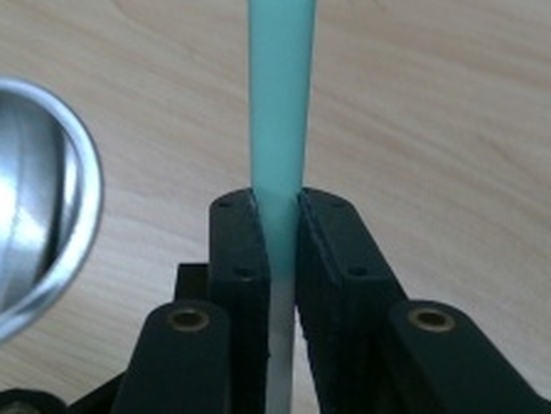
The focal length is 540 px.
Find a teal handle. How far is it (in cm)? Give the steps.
Pixel: (286, 82)
Edge pixels: (249, 91), (308, 91)
Size in pixels = 308 − 249 = 59 px
Physical size ≈ 1.0 cm
Depth = focal length × physical size ÷ size in pixels = 540 × 1.0 ÷ 59 = 9.2 cm
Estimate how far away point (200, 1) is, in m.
0.302
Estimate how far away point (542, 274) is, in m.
0.231
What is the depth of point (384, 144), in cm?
26.0
